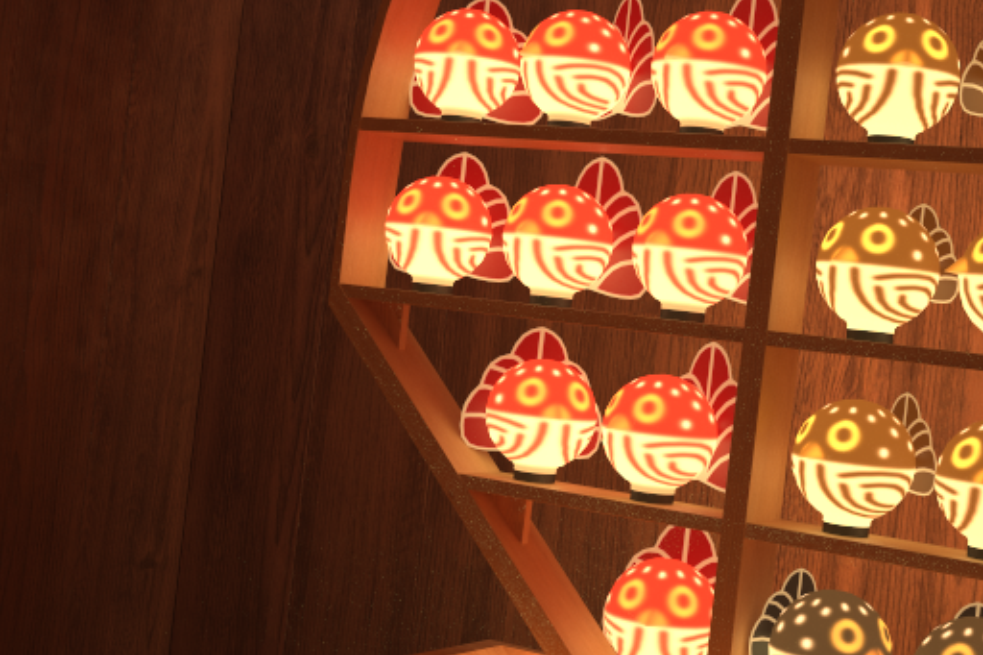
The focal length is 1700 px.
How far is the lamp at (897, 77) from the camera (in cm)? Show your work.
Endpoints: (899, 13), (900, 141)
Physical size ≈ 14.5 cm
Size in pixels = √((900 − 899)² + (141 − 13)²) = 128 px
Distance from the camera = focal length × physical size ÷ size in pixels = 1700 × 14.5 ÷ 128 = 192.6 cm
